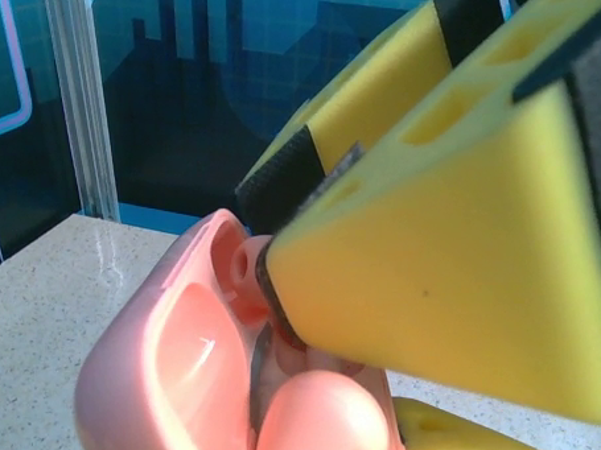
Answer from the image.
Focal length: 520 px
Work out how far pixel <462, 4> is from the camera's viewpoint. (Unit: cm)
~11.3 cm
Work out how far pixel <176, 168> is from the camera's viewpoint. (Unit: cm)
~72.2 cm
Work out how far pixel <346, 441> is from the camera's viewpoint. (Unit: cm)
~6.3 cm
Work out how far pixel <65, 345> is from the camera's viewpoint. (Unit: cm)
~50.0 cm
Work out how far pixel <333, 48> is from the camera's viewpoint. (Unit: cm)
~58.6 cm
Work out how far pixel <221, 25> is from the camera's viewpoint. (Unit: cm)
~61.0 cm
